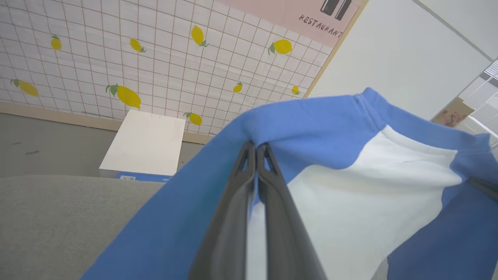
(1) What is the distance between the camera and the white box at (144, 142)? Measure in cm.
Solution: 65.7 cm
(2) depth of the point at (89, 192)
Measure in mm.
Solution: 312 mm
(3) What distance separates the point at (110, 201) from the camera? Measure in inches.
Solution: 12.3 in
